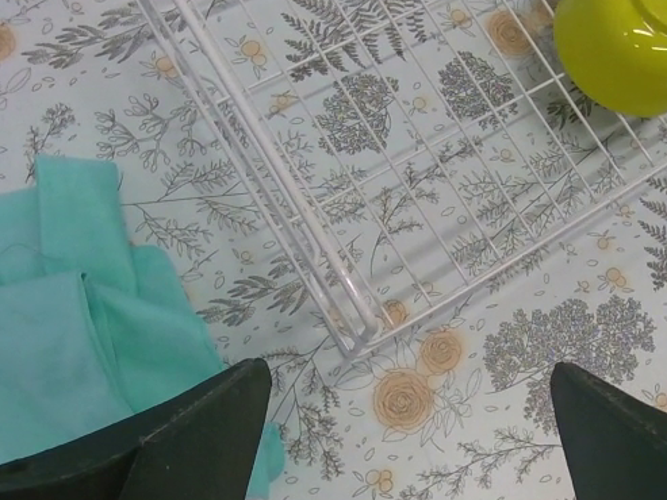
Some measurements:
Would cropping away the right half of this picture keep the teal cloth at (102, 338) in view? Yes.
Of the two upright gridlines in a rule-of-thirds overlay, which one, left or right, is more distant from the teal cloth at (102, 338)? Right.
